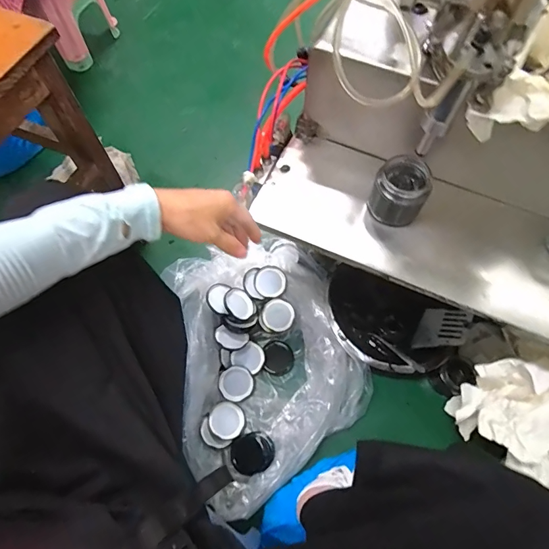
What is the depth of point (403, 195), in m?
0.470
